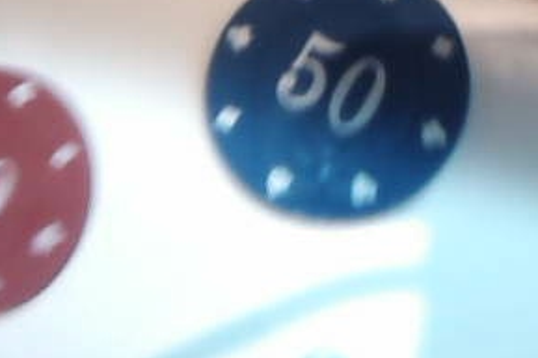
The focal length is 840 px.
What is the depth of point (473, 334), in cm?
11.0
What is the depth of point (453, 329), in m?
0.111
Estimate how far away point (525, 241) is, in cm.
11.1
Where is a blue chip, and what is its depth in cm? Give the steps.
Pixel: (339, 71)
Opposite edges: (207, 88), (468, 88)
Size in pixels = 468 − 207 = 261 px
Actual size ≈ 3.8 cm
Depth = focal length × actual size ÷ size in pixels = 840 × 3.8 ÷ 261 = 12.2 cm
